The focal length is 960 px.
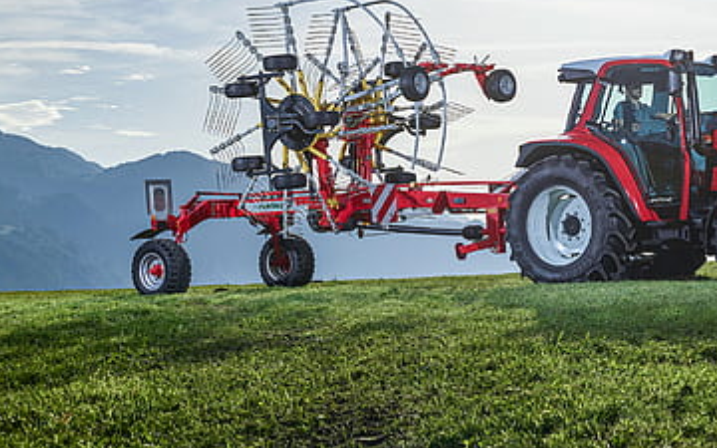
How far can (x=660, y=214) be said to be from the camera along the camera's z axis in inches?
482

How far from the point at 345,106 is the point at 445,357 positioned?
918cm

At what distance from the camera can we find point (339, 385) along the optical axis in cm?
639

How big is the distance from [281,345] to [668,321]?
3202mm

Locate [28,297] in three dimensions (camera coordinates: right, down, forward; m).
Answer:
(-5.94, 1.35, 18.99)

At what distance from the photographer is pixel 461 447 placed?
16.4ft

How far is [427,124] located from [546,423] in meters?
10.3

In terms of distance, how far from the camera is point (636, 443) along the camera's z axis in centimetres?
473

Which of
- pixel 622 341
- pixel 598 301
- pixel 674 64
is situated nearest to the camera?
pixel 622 341

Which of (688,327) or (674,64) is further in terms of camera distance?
(674,64)

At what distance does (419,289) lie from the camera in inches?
490

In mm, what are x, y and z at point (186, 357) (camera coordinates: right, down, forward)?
(-1319, 1052, 7915)

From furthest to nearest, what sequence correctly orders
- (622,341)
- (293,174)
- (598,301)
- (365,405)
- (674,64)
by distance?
1. (293,174)
2. (674,64)
3. (598,301)
4. (622,341)
5. (365,405)

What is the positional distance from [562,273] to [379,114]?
14.2 feet

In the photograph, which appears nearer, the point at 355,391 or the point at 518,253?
the point at 355,391

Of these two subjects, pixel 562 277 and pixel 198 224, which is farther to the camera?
pixel 198 224

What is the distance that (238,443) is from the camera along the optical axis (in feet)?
17.6

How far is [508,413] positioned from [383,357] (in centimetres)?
189

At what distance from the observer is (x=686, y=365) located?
6.18m

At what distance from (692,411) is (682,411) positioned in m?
0.06

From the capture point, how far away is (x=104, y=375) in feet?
24.4

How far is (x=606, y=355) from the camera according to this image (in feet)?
21.7

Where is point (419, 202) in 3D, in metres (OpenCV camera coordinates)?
(0.93, -0.33, 14.31)
